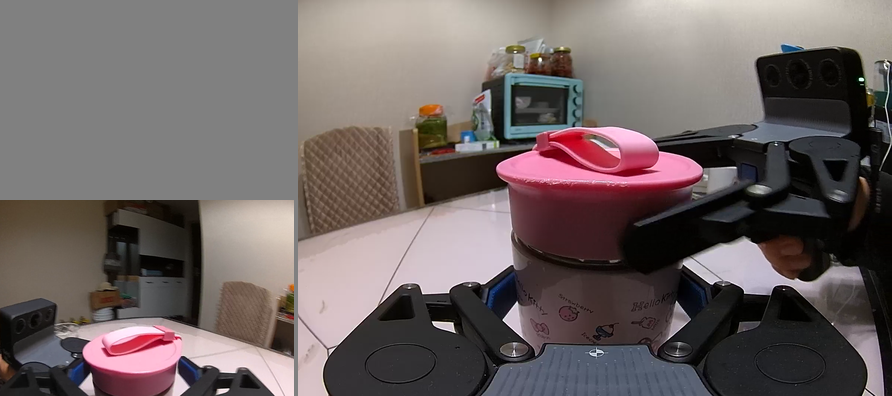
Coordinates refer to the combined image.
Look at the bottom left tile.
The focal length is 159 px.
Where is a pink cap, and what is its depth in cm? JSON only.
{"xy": [133, 375], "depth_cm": 9.9}
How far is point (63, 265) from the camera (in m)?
2.04
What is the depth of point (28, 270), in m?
1.75
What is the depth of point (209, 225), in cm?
114.6
